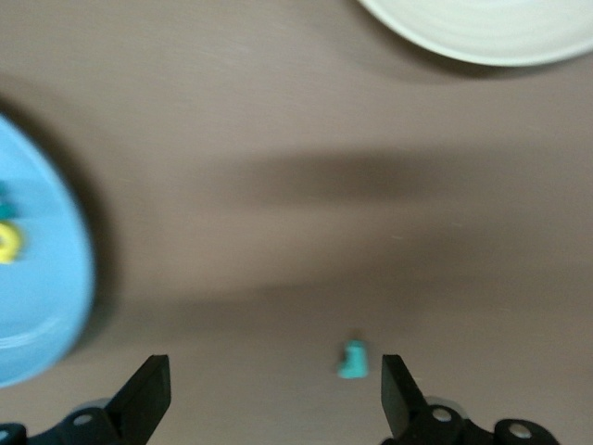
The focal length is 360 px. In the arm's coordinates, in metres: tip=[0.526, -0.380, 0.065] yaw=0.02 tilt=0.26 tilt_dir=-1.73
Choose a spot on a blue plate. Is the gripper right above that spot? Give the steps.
Blue plate: at (46, 287)
Spot straight below the gripper: (288, 285)
Gap right in the image: about -0.155 m
Gap up in the image: about 0.002 m
Image right, in the arm's axes = (cos(yaw), sin(yaw)) = (cos(0.02), sin(0.02)) = (1.000, 0.020)
Image up, in the arm's axes = (-sin(yaw), cos(yaw)) = (-0.020, 1.000)
Move = gap right * image right + gap up * image up = -0.155 * (1.000, 0.020) + 0.002 * (-0.020, 1.000) = (-0.155, -0.001) m
Target = tip + move = (0.526, -0.380) + (-0.155, -0.001) = (0.371, -0.381) m
Length of the move = sqrt((-0.155)^2 + (-0.001)^2) = 0.155 m
Lined up (within 0.02 m)? 0.155 >= 0.02, so no
